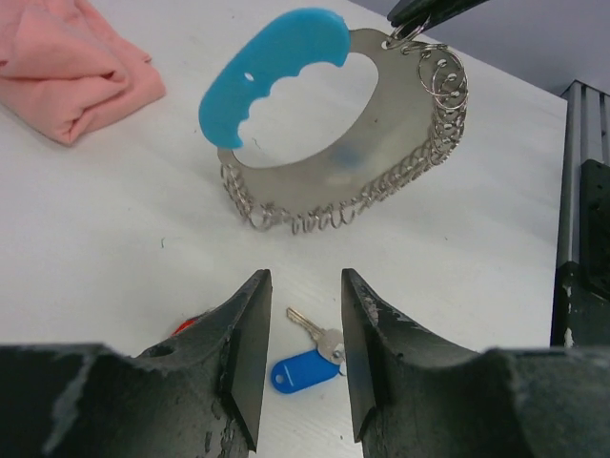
Does a forward translation of 0.06 m carry the gripper's fingertips past the point level with the key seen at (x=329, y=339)? -> yep
Which way along the left-right axis of the frame is the key from the hand? -> right
